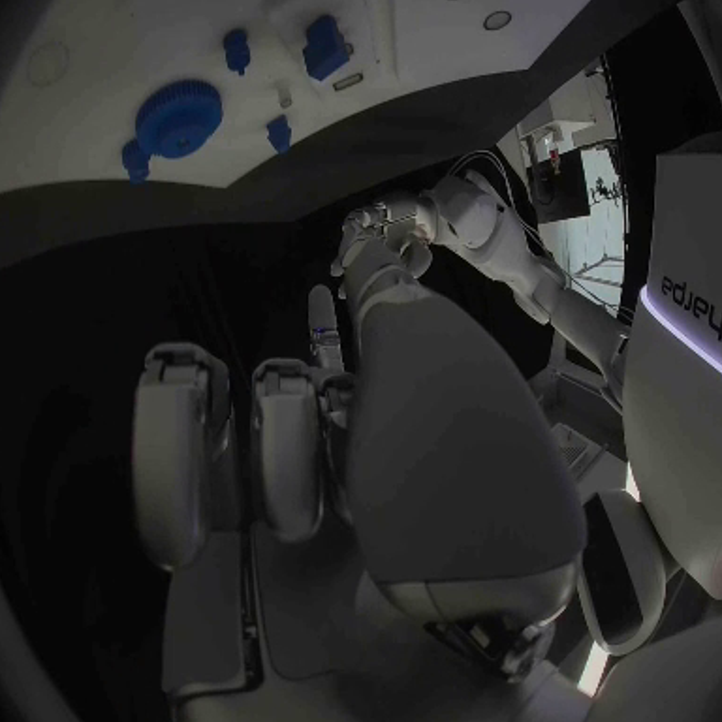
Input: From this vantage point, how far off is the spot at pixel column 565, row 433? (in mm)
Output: roughly 2339 mm
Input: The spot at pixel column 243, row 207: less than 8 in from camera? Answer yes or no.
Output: no
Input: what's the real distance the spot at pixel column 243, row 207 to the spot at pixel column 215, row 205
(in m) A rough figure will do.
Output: roughly 0.08 m
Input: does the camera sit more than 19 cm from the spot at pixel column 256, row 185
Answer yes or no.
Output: yes
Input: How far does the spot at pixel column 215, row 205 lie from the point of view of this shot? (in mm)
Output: roughly 318 mm
